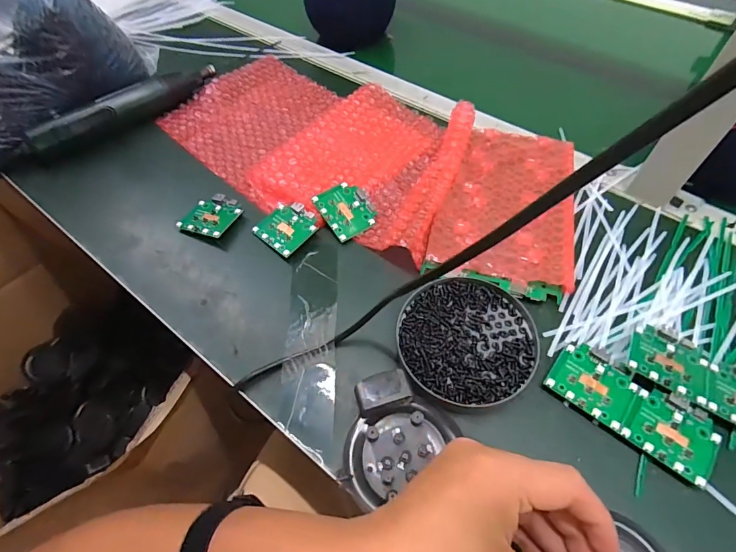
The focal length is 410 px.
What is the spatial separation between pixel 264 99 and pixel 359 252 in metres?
0.280

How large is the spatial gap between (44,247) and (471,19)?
92.0 centimetres

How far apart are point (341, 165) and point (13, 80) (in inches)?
15.09

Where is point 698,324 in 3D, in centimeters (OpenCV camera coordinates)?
(28.4, 4.2, 34.9)

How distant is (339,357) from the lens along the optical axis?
13.52 inches

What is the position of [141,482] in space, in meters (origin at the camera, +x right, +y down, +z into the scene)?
(-0.257, 0.233, 0.458)

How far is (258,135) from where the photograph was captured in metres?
0.502

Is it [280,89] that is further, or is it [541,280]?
[280,89]

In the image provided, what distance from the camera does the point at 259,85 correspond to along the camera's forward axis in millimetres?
556

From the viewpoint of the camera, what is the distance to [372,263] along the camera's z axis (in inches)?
15.58

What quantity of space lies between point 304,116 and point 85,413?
0.808 meters

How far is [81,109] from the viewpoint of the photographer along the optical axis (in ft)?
1.613

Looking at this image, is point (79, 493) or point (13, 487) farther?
point (13, 487)

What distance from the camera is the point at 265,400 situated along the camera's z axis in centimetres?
32.7

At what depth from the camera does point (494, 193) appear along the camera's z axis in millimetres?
420

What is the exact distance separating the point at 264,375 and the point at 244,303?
0.077 meters

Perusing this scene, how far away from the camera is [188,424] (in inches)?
19.19

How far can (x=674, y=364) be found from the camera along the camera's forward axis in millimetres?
319

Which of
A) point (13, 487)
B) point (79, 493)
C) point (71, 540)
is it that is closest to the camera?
point (71, 540)

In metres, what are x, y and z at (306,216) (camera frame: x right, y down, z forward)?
(-0.064, -0.061, 0.415)

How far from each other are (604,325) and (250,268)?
32.6 centimetres

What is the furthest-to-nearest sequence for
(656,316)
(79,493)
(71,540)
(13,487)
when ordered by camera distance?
1. (13,487)
2. (79,493)
3. (656,316)
4. (71,540)
